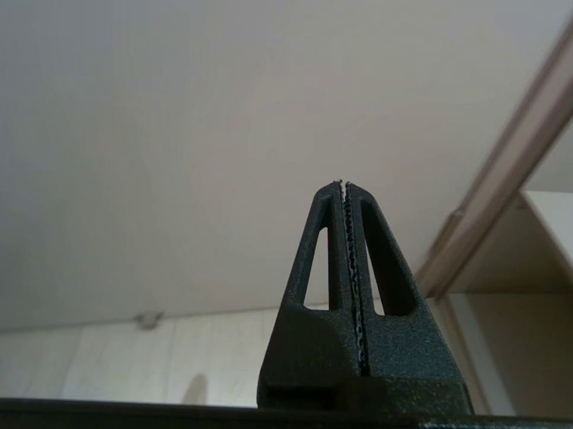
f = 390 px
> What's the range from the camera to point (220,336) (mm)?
855 mm.
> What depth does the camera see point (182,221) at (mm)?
653 mm.
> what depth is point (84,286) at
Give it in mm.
756 mm.
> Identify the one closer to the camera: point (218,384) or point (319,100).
Point (319,100).
